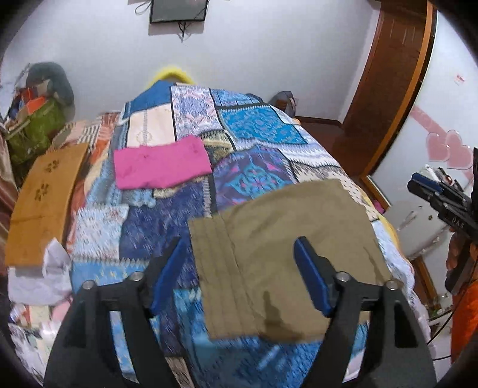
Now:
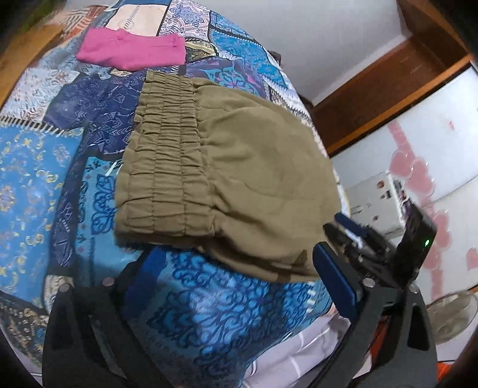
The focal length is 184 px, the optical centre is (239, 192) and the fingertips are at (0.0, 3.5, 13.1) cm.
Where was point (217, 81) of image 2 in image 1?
[244, 189]
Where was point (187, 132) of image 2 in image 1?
[232, 274]
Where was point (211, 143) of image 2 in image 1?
[250, 275]
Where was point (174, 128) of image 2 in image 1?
[224, 274]
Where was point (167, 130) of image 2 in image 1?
[220, 277]
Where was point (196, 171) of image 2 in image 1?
[244, 305]
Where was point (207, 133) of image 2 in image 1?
[246, 268]
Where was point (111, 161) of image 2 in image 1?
[190, 289]
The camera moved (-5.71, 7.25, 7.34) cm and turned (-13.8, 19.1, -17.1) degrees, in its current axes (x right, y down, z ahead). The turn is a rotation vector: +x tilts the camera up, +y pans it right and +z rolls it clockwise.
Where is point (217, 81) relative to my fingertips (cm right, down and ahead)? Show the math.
In image 1: (244, 189)
Lens distortion: too large to triangulate
Estimated depth ≈ 25.2 cm
Right of the camera ≈ -3.5 cm
Down from the camera ≈ -17.5 cm
Offset = (right, down, depth) - fingertips = (-3.5, -17.5, 25.2) - (0.0, 3.5, 13.1) = (-3.5, -21.0, 12.1) cm
Would the fingertips close on that exact spot? no
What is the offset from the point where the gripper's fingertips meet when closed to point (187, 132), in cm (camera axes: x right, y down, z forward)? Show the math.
In image 1: (232, 274)
Lens distortion: too large to triangulate
Estimated depth ≈ 12.8 cm
Right of the camera ≈ -3.9 cm
Down from the camera ≈ -4.5 cm
Offset = (right, down, depth) - fingertips = (-3.9, -4.5, 12.8) - (0.0, 3.5, 13.1) = (-3.9, -8.0, -0.3) cm
Would the fingertips close on that exact spot? no
